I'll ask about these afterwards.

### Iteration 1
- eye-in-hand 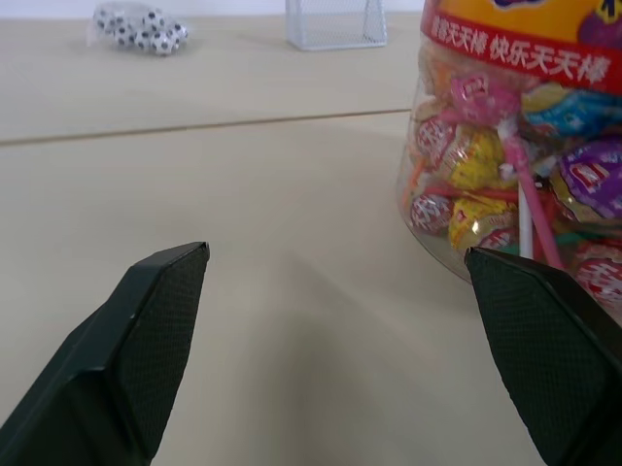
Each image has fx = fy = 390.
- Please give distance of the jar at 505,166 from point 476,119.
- ~1.8 cm
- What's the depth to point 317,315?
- ~13.3 cm
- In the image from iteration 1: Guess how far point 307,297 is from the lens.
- ~14.0 cm

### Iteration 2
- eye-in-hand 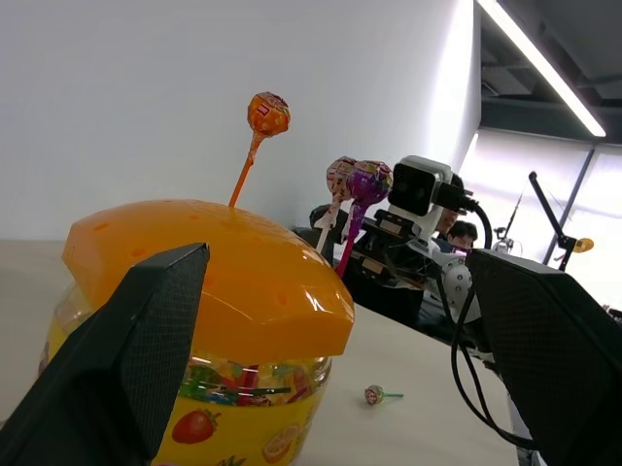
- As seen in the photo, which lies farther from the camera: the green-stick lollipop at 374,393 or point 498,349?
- The green-stick lollipop at 374,393
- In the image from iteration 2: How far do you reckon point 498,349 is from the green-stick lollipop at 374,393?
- ~45.1 cm

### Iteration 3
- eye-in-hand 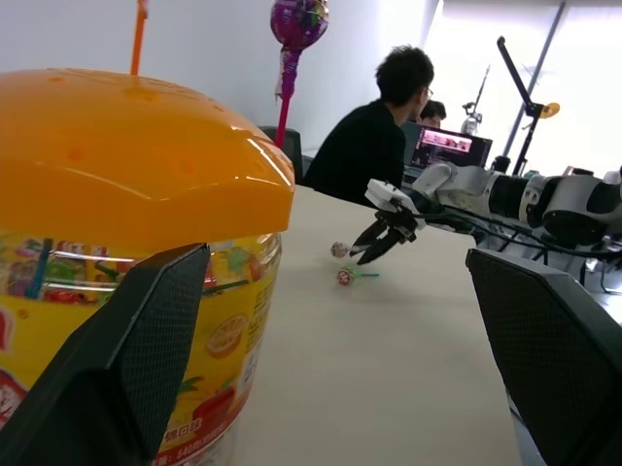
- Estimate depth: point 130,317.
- ~6.1 cm
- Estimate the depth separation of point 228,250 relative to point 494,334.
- ~4.5 cm
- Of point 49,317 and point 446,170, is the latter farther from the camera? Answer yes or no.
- Yes
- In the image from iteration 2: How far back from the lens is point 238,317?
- ~13.9 cm
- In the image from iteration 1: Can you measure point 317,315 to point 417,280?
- ~4.5 cm
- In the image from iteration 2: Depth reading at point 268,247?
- ~17.8 cm
